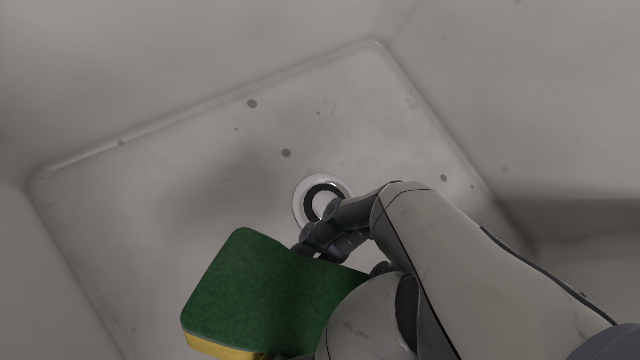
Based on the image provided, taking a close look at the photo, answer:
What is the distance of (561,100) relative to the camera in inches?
15.33

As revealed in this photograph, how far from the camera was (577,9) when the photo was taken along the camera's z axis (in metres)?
0.342

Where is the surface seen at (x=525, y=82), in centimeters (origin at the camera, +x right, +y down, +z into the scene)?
(26.0, -12.3, 40.9)

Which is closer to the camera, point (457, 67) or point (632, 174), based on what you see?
point (632, 174)

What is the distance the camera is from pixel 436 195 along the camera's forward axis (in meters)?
0.123

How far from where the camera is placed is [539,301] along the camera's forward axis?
6.9 cm

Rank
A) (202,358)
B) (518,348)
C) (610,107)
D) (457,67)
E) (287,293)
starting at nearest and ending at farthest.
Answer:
(518,348), (287,293), (202,358), (610,107), (457,67)

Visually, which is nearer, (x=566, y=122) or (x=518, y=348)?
(x=518, y=348)

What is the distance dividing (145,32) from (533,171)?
490 millimetres

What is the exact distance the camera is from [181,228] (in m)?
0.344

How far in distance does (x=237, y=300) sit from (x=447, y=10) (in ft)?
1.488

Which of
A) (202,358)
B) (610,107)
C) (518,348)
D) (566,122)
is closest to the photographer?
(518,348)

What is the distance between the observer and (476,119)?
479 mm

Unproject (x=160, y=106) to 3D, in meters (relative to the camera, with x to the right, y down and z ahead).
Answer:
(-0.173, -0.080, 0.352)

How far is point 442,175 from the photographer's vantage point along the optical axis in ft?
1.622

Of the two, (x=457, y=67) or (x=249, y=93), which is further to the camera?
(x=457, y=67)

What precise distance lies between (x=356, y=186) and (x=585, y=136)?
280mm

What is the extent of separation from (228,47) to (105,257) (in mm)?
242

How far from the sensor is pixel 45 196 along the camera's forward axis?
312mm

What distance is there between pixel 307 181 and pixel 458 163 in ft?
0.849

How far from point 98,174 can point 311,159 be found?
237mm

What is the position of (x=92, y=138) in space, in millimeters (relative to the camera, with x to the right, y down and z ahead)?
(-231, -42, 328)

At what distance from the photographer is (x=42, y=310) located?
0.697 ft
